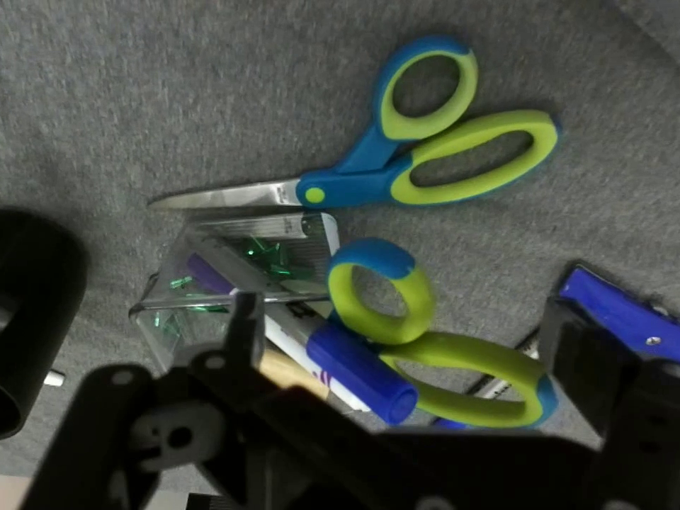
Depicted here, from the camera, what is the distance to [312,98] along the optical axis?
0.245m

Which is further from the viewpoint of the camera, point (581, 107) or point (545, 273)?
point (545, 273)

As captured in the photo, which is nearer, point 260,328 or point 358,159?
point 260,328

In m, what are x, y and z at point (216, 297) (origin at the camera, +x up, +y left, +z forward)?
(-0.020, 0.058, 0.242)

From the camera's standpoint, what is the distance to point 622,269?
0.313 meters

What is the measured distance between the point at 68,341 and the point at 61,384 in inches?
2.21

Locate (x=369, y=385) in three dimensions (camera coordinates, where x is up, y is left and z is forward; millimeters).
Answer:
(-46, -10, 182)

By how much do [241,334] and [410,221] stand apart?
181 mm

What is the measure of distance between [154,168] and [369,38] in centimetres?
13.1

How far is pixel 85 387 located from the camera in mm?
100

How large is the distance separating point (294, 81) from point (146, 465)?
0.184 meters

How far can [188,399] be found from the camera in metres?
0.109

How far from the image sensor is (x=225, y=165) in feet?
0.893

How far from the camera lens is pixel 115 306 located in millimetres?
351

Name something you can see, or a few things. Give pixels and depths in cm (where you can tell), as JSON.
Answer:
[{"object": "green-and-blue-handled scissors", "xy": [445, 343], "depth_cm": 19.0}, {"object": "clear plastic container", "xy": [178, 305]}]

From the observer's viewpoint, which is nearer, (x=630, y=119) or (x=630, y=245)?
(x=630, y=119)

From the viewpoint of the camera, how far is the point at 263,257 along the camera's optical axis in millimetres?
296

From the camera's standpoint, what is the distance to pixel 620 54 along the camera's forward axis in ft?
0.750
